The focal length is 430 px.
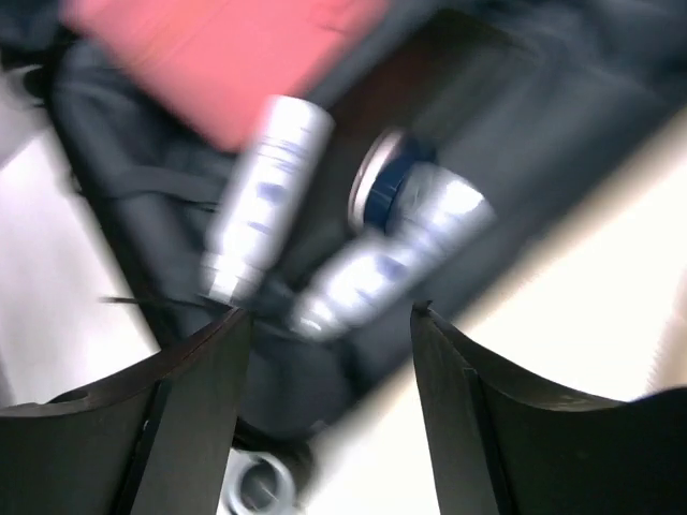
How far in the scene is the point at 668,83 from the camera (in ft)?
0.905

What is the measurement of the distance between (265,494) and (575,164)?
299 mm

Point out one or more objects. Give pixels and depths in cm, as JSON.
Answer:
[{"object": "pink case", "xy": [215, 54], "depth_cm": 29.0}]

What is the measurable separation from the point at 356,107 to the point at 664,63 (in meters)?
0.209

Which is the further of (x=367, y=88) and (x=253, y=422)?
(x=367, y=88)

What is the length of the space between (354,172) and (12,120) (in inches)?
19.24

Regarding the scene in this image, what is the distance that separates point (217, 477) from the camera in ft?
0.359

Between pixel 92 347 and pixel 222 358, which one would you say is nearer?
pixel 222 358

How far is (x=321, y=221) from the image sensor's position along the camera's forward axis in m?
0.305

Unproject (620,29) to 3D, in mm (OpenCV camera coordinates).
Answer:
(186, -157, 284)

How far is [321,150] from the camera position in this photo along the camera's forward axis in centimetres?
32.4

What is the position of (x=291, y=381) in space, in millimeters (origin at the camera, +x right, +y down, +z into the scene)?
(-34, 76, 266)

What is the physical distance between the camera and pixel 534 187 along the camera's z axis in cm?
29.4

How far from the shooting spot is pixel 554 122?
0.997ft

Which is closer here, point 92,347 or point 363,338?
point 363,338

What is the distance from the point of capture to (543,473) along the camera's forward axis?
5.6 centimetres

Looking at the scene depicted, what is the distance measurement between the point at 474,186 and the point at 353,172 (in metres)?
0.089

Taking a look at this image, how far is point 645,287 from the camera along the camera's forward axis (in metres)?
0.274
